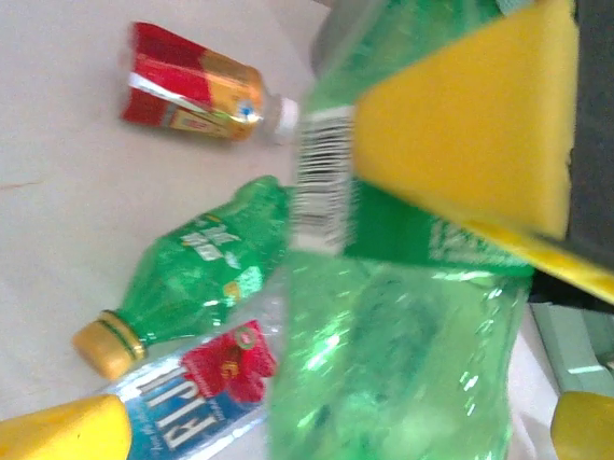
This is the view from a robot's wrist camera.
Question: In standard image coordinates, where y grows downward, which of the yellow cap at pixel column 106, row 342 or the green bottle at pixel column 208, row 264 has the larger y value?
Answer: the yellow cap

Question: After rotating the image 180 degrees, is the yellow cap at pixel column 106, row 342 on the left or right of the green bottle at pixel column 208, row 264?
Answer: right

Question: I want a half-size crop that excludes the yellow cap at pixel column 106, row 342. Which half do I discard, left or right?
Answer: left

